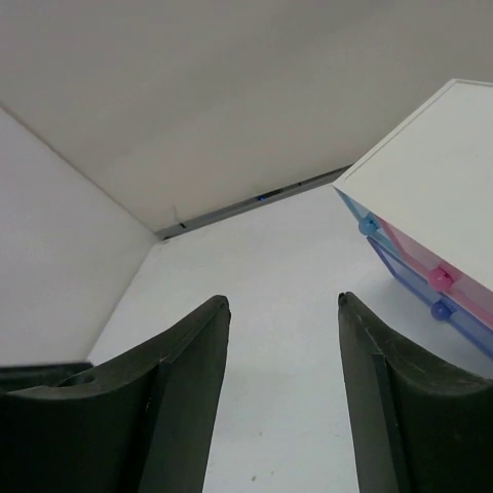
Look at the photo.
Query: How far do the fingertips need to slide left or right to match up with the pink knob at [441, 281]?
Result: Right 11.5cm
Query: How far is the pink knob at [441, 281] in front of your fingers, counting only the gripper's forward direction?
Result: 9.8cm
